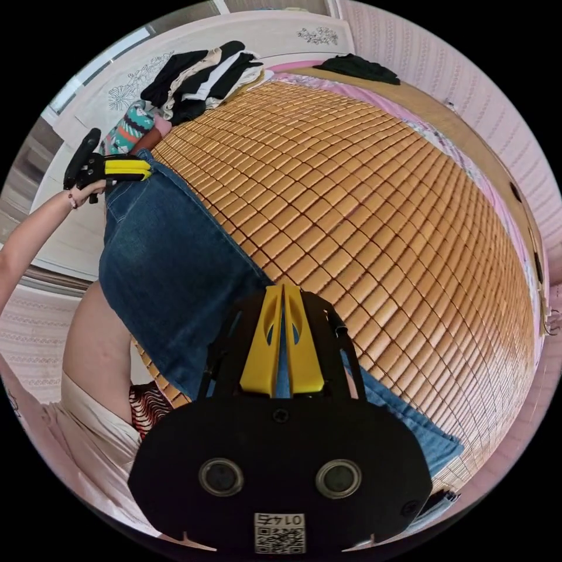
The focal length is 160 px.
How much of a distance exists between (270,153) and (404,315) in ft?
1.148

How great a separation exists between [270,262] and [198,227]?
0.431ft

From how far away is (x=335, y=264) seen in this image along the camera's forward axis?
204 millimetres

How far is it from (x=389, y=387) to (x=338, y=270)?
0.582 feet

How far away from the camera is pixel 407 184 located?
20.8 centimetres

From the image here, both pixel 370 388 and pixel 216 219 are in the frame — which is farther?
pixel 216 219

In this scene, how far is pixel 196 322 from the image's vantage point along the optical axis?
204 mm

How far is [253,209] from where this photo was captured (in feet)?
0.747

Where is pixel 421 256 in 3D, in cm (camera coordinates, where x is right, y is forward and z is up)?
(21.6, 19.2, 4.7)

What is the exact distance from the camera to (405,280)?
0.191 metres

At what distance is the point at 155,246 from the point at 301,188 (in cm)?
26.2

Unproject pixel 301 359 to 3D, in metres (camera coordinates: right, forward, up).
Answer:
(0.010, 0.068, -0.032)

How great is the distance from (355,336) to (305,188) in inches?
8.75

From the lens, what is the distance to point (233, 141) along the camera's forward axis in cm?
26.8

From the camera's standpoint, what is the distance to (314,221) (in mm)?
215

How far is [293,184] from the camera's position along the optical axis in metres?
0.228

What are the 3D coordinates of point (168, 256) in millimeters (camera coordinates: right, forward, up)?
(-178, 225, 50)

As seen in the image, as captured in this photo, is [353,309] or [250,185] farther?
[250,185]

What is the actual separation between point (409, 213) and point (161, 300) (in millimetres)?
418

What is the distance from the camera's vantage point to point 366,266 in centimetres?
19.9
